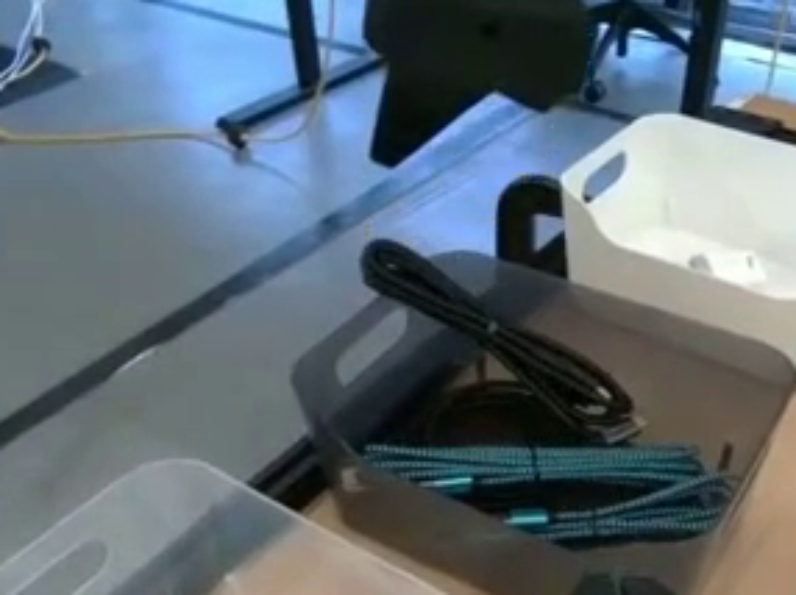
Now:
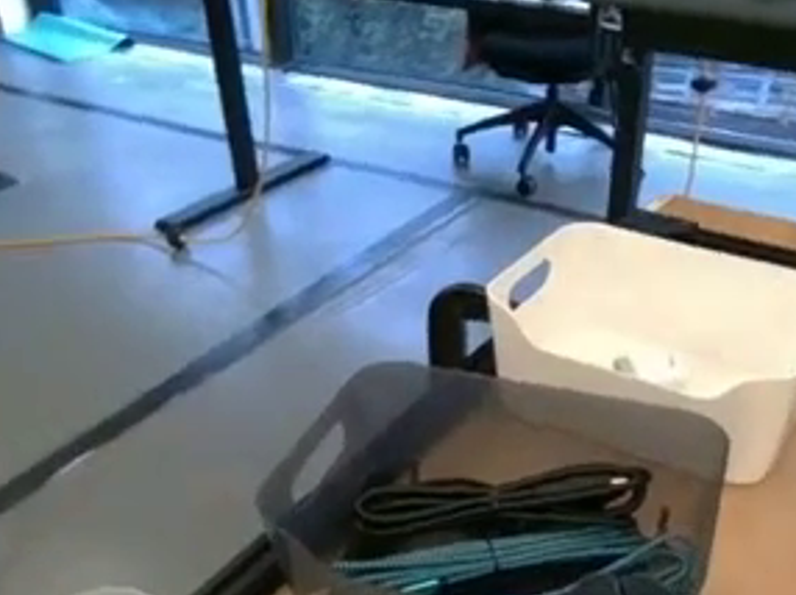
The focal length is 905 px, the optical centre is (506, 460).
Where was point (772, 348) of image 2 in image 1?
out of view
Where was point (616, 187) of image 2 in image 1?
[690, 91]
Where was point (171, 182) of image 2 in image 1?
[233, 79]
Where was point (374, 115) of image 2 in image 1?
hidden
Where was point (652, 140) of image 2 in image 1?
[730, 45]
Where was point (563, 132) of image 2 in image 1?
[636, 35]
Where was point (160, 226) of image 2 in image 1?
[221, 124]
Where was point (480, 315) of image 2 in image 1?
[551, 209]
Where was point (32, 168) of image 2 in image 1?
[95, 61]
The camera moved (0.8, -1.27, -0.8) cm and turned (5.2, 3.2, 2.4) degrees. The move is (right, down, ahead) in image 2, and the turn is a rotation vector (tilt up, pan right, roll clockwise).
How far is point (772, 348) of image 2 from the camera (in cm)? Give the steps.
In image 1: out of view, so can't triangulate
Estimated depth ≈ 59.2 cm
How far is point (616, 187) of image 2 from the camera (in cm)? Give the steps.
In image 1: (690, 91)
Lens distortion: small
Corrected for the turn = (690, 91) rotated by (-5.2, -3.2, -2.4) degrees = (620, 181)
Parallax in y = 181 − 187 = -6 px, too small to triangulate
Estimated depth ≈ 228.7 cm
